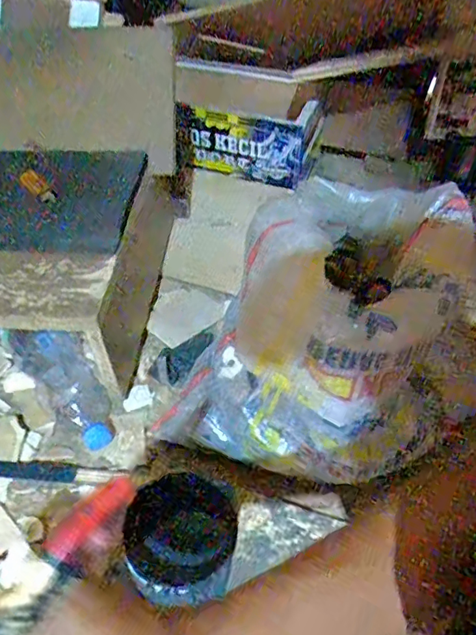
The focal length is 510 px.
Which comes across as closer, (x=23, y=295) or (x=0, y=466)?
(x=23, y=295)

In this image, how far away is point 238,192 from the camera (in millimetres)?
1029

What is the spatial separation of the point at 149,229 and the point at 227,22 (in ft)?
1.120

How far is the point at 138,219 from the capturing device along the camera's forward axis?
2.833ft

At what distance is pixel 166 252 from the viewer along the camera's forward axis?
893mm

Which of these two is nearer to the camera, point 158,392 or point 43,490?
point 43,490

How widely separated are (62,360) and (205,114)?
1.593 feet

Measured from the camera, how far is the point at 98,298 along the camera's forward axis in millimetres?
588

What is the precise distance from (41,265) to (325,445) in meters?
0.393

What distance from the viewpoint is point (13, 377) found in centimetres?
75.4

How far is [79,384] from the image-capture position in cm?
73.0

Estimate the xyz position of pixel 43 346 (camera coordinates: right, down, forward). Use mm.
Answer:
(-296, 44, 776)

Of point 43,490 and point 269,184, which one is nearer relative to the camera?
point 43,490

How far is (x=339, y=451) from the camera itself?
1.746ft

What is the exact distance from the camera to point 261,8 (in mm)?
709

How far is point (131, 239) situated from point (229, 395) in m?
0.367

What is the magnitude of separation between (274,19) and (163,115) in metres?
0.208

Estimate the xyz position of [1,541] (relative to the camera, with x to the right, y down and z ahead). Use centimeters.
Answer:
(-27.5, 26.0, 59.2)

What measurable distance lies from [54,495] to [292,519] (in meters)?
0.299

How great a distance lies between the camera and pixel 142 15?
67.5 centimetres

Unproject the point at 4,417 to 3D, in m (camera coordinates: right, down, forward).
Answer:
(-0.328, 0.140, 0.716)

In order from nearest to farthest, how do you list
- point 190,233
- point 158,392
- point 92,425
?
1. point 92,425
2. point 158,392
3. point 190,233

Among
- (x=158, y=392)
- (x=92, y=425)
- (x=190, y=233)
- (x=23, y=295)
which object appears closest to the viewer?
(x=23, y=295)
